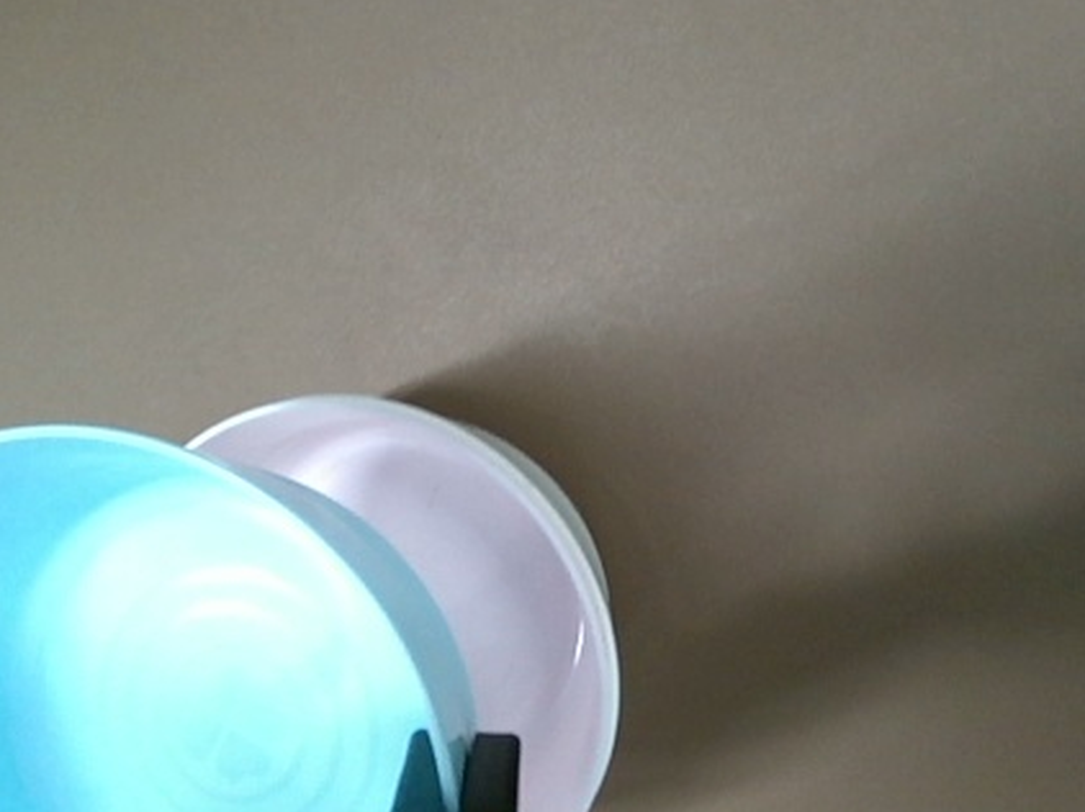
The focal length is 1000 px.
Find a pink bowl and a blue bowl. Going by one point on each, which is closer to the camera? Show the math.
Pink bowl: pixel (482, 584), depth ≈ 24.9 cm
Blue bowl: pixel (96, 710), depth ≈ 18.9 cm
Compare the depths: 18.9 < 24.9
Answer: blue bowl
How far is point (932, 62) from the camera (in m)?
0.210
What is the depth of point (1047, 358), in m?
0.211
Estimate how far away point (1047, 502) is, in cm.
21.5
